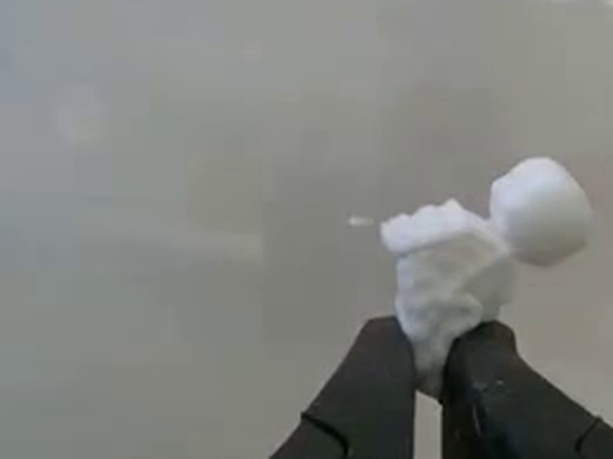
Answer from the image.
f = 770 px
Q: how far apart pixel (197, 5) and pixel (62, 275)
I need it in cm.
A: about 8.4 cm
Q: Could you estimate how far pixel (112, 164) is from the camera in cm?
A: about 21.6 cm
Q: Give the depth of pixel (190, 202) relative to the camera. I need it in cm.
A: about 21.3 cm
Q: camera distance: pixel (351, 377) less than pixel (261, 367)? Return a boolean.
A: true
Q: Compute the depth of pixel (197, 5) in camera coordinates. I need it in cm.
A: about 20.7 cm
